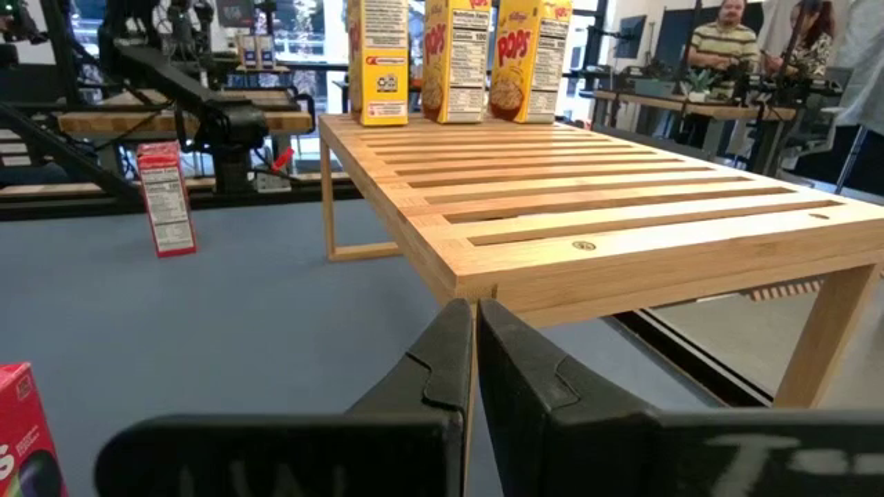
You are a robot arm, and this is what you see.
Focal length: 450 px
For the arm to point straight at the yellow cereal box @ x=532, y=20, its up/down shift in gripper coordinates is 10.8 cm up.
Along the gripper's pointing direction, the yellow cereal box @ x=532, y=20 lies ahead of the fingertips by 37.8 cm.
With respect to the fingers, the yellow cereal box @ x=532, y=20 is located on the right.
